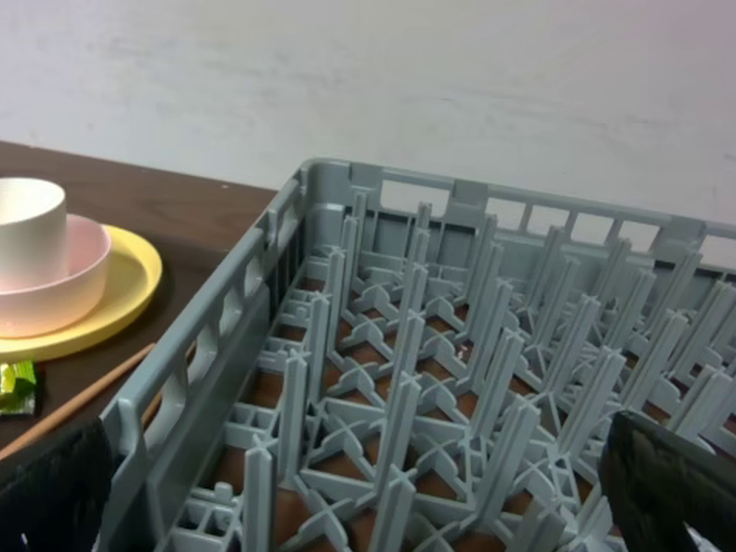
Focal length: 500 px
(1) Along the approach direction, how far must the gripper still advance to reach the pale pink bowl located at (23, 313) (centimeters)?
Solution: The forward offset of the pale pink bowl located at (23, 313) from the gripper's fingertips along the tool axis is 21.3 centimeters.
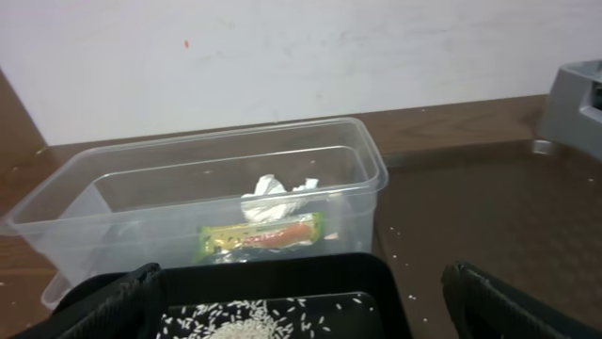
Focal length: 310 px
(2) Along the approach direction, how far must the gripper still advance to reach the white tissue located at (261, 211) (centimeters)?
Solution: The forward offset of the white tissue located at (261, 211) from the gripper's fingertips along the tool axis is 13.2 centimeters.
